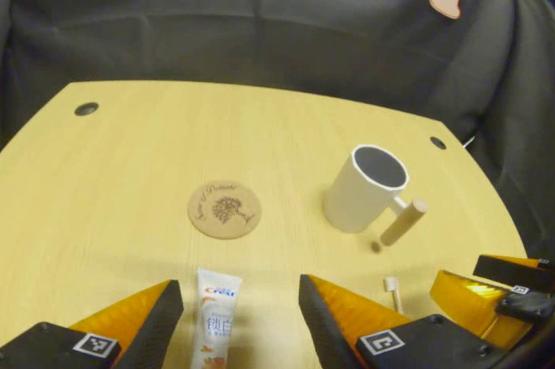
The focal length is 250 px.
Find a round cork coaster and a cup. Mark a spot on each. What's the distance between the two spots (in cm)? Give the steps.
Round cork coaster: at (225, 205), depth ≈ 33.1 cm
Cup: at (370, 182), depth ≈ 24.9 cm
Offset in the image plane ≈ 16.8 cm
Depth offset = 33.1 - 24.9 = 8.2 cm
Total distance = √(offset in the image plane² + depth offset²) = √(16.8² + 8.2²) = 18.7 cm
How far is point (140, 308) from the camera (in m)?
0.100
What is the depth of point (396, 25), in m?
0.552
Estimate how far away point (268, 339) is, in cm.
20.0
